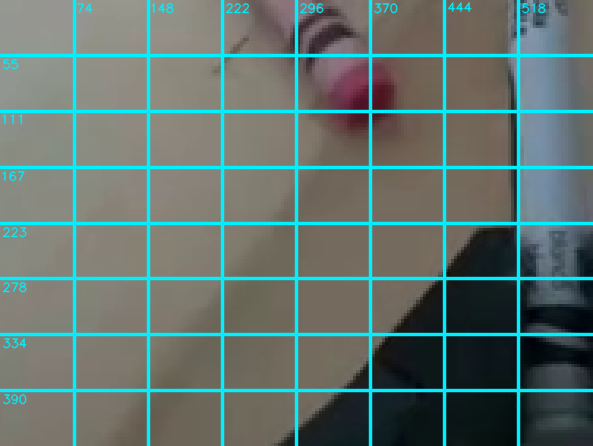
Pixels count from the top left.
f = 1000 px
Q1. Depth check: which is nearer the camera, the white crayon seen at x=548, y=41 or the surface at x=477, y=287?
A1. surface at x=477, y=287

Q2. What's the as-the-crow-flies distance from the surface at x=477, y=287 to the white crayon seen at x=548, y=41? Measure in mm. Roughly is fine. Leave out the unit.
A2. 49

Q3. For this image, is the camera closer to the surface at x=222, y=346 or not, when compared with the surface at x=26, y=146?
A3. Yes.

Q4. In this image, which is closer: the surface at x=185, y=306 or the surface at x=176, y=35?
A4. surface at x=185, y=306

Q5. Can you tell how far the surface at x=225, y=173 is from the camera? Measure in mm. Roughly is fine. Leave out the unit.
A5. 141

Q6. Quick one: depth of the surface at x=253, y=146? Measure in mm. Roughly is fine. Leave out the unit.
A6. 142

